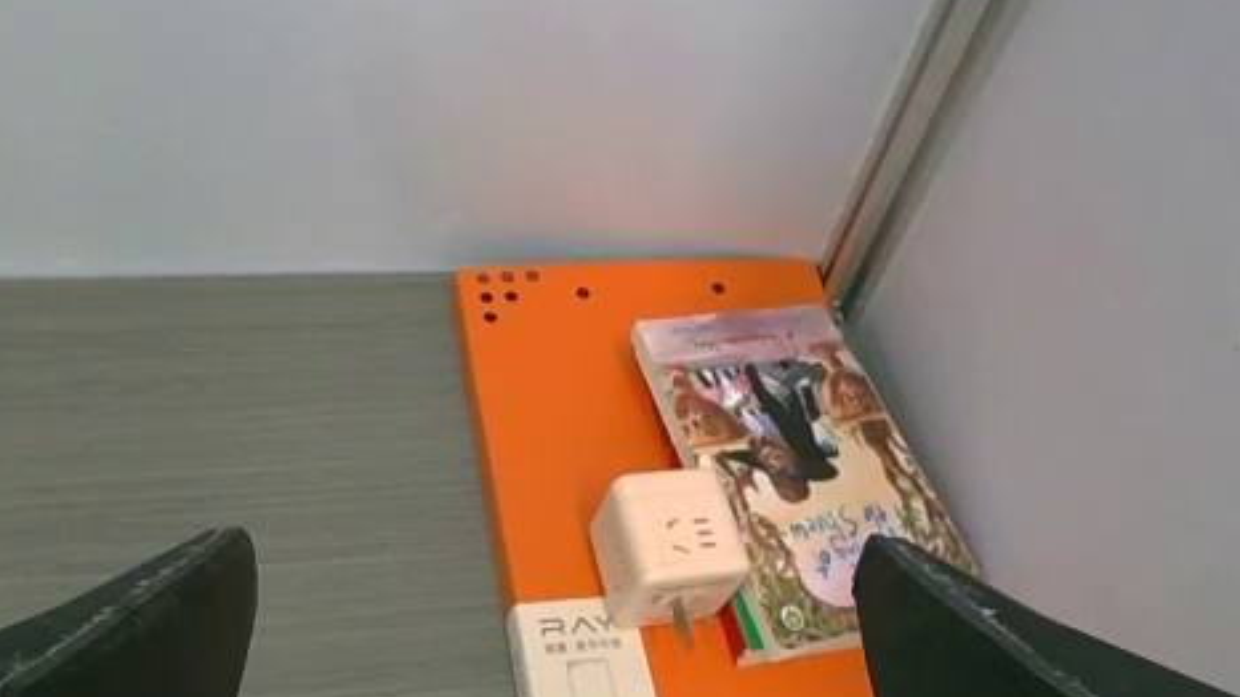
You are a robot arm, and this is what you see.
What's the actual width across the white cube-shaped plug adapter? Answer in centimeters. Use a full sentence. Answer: The width across the white cube-shaped plug adapter works out to 7 centimeters.
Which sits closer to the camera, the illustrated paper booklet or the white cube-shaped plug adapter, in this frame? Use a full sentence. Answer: Out of the illustrated paper booklet and the white cube-shaped plug adapter, closest to the camera is the white cube-shaped plug adapter.
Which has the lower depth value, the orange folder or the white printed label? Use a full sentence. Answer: Measured from the camera, the closer of the orange folder and the white printed label is the white printed label.
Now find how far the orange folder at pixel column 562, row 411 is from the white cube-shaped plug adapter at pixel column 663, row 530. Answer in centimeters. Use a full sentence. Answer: Between the white cube-shaped plug adapter at pixel column 663, row 530 and the orange folder at pixel column 562, row 411, the distance is 12 centimeters.
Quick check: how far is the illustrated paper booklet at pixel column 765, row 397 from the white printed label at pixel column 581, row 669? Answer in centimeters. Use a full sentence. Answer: In the real scene, the illustrated paper booklet at pixel column 765, row 397 and the white printed label at pixel column 581, row 669 are separated by 18 centimeters, point to point.
